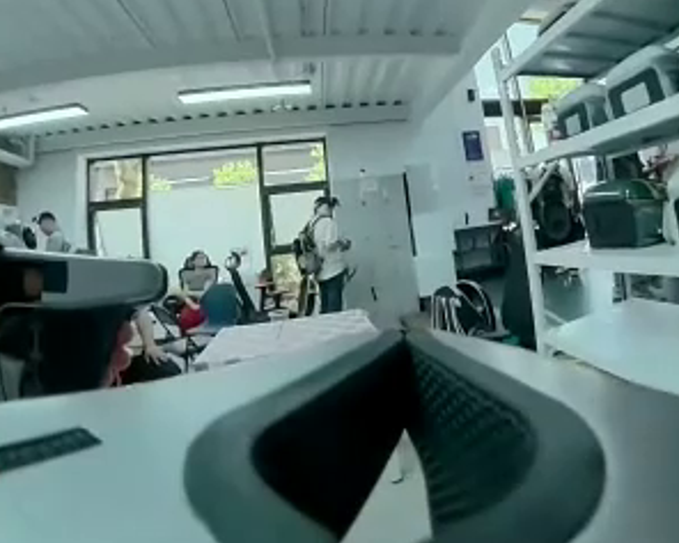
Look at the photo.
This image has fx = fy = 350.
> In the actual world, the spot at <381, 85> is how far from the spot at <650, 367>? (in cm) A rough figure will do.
376 cm
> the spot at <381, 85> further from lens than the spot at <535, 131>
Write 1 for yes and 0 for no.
0
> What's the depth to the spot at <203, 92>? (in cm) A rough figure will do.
264 cm
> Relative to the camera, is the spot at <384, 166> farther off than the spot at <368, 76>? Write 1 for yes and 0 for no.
1
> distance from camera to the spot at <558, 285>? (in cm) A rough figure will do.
341 cm
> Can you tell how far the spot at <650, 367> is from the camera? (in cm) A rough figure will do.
85 cm
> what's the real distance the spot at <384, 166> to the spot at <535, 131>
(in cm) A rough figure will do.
258 cm
